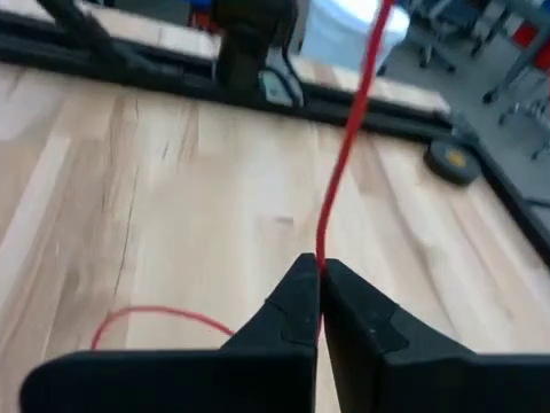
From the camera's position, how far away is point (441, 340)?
2.39 inches

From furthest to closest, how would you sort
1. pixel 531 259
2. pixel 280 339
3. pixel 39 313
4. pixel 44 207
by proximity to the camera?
pixel 531 259, pixel 44 207, pixel 39 313, pixel 280 339

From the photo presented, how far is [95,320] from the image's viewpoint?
239mm

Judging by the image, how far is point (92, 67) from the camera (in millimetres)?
396

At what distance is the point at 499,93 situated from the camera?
303.7 centimetres

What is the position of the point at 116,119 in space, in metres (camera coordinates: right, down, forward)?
(-0.159, -0.087, 0.374)

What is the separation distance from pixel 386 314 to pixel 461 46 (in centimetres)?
443.7

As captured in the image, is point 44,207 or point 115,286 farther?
point 44,207

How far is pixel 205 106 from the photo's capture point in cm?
43.7

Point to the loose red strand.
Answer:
(344,149)

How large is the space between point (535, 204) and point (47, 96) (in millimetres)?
2461

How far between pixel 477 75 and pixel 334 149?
143.45 inches

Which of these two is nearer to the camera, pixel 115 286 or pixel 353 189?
pixel 115 286

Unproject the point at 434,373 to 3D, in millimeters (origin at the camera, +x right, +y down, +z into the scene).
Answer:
(18, 19, 42)

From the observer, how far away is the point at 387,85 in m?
0.641

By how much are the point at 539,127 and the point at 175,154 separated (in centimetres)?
333.6

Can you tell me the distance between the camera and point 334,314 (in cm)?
8.3

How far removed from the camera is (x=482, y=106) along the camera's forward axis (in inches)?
114.64

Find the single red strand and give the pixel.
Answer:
[320,255]
